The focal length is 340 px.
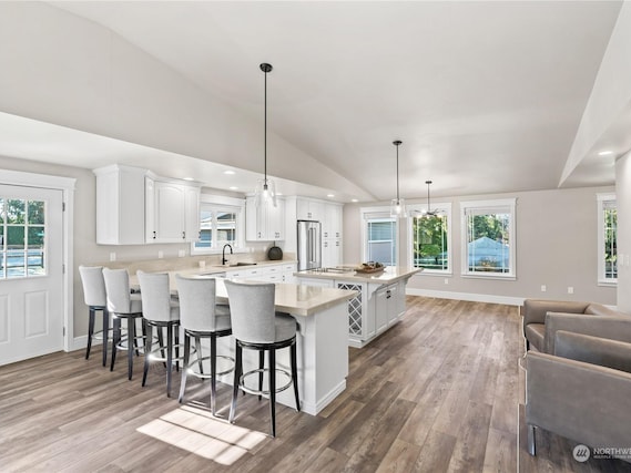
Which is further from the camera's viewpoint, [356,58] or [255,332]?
[356,58]

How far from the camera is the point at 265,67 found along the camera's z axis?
327 cm

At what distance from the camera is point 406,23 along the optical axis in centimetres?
264

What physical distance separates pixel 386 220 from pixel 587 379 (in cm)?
624

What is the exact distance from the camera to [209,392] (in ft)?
9.70

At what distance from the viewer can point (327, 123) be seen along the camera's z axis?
4.46 meters

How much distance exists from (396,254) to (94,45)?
6.70 meters

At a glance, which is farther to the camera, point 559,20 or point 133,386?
point 133,386

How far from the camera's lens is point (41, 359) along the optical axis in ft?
12.0

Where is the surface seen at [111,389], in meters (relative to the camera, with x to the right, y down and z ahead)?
(-1.86, 1.39, 2.97)

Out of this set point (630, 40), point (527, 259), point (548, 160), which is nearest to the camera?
point (630, 40)

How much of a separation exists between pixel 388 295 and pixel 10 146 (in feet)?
15.2

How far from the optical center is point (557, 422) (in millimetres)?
2093

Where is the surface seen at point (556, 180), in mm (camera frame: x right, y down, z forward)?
(4121, -973, 5965)

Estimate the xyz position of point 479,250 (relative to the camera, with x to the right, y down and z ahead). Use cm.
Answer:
(340, 30, 715)

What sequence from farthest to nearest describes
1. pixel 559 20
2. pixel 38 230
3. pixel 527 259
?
pixel 527 259 → pixel 38 230 → pixel 559 20

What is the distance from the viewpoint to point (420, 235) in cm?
775

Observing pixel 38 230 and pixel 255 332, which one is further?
pixel 38 230

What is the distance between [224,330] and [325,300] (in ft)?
2.77

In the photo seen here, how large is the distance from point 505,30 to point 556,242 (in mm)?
5088

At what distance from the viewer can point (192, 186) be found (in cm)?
505

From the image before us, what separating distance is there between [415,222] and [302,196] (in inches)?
109

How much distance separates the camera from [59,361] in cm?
360
